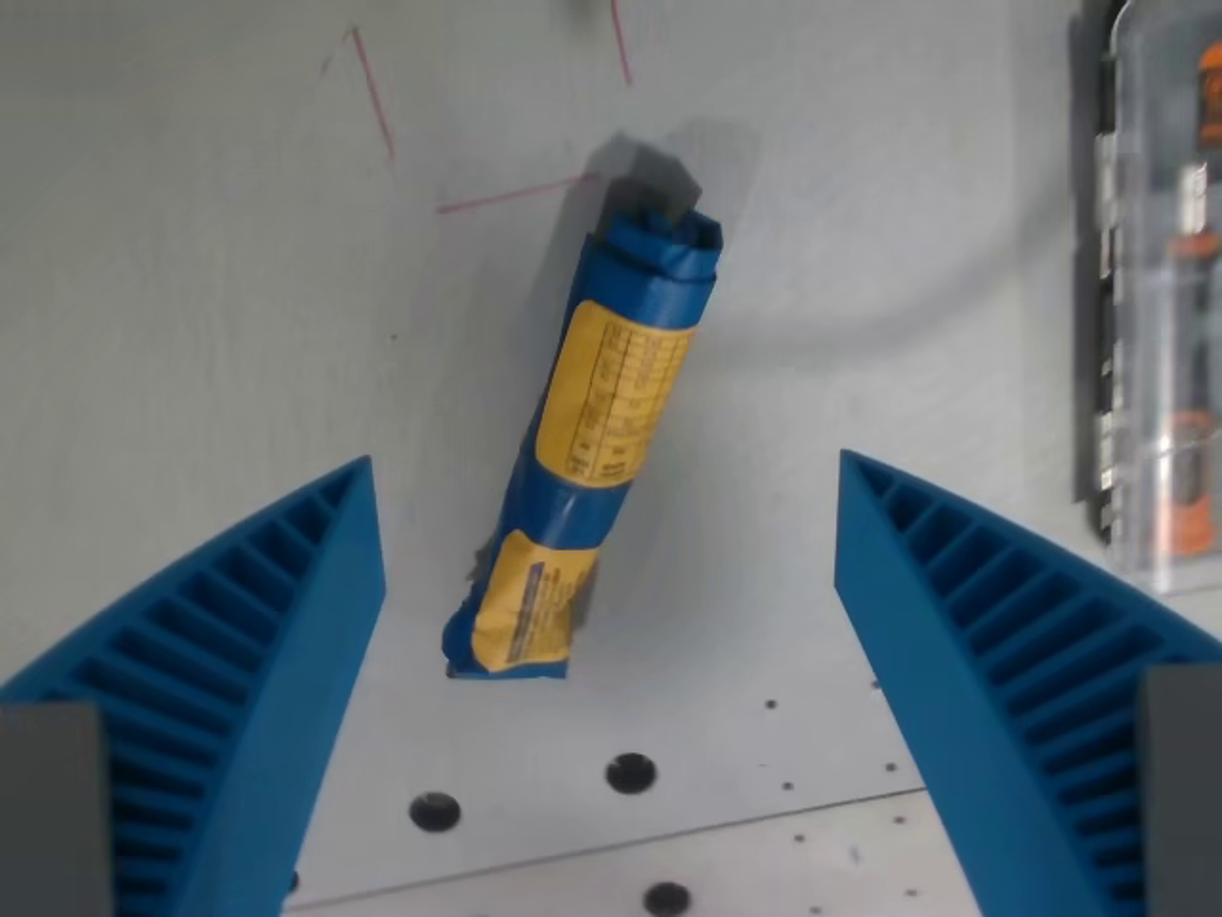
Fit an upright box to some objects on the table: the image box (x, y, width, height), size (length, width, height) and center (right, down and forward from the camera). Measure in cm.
- blue and yellow tube: [443, 212, 279, 466]; [14.7, 3.6, 3.6]; [-1.1, -0.2, 32.7] cm

